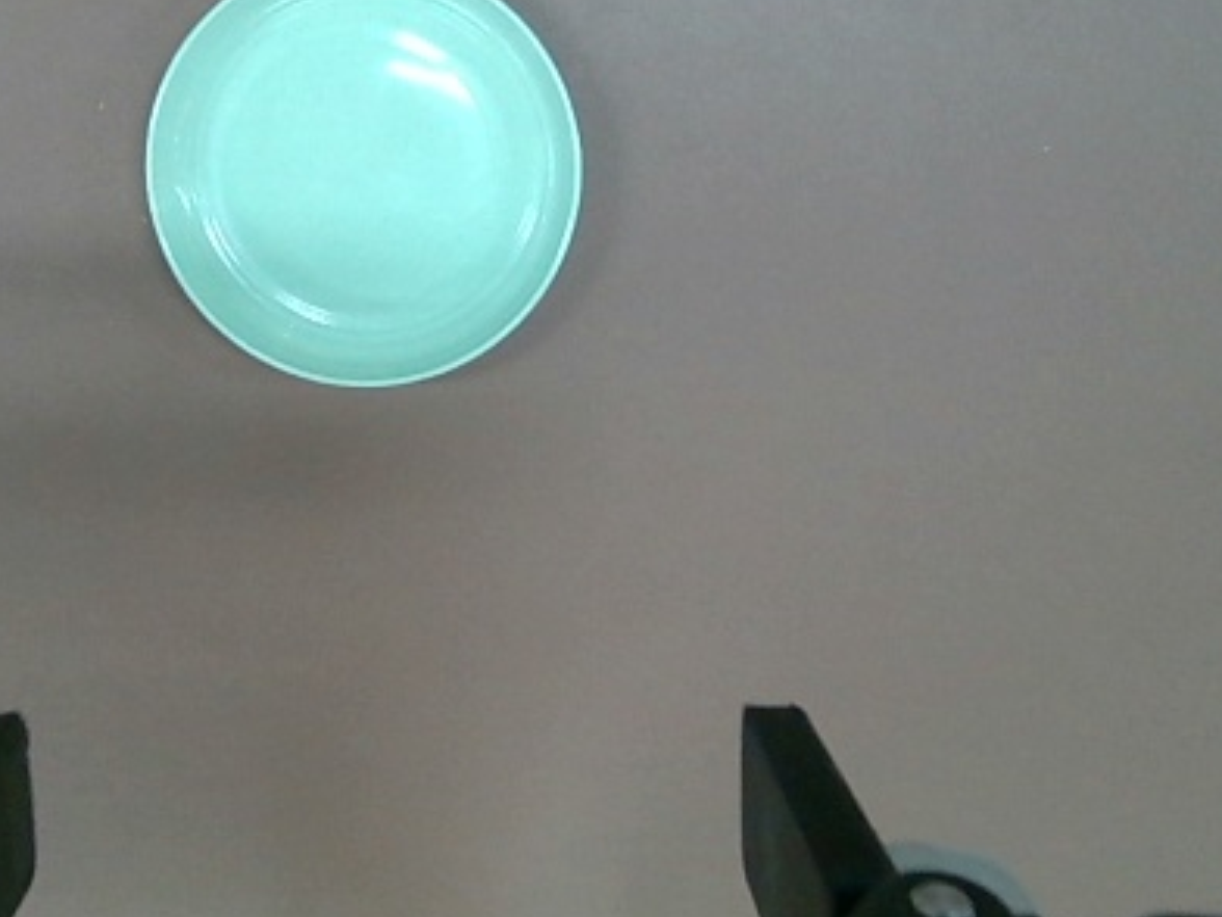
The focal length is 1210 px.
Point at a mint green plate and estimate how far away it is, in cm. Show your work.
Pixel: (366, 154)
Edges: (148, 168), (578, 168)
Apparent size = 578 − 148 = 430 px
True size ≈ 19.7 cm
Distance from the camera = focal length × true size / apparent size = 1210 × 19.7 / 430 = 55.4 cm
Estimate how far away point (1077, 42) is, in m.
0.55
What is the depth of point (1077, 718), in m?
0.61
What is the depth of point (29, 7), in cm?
56.4
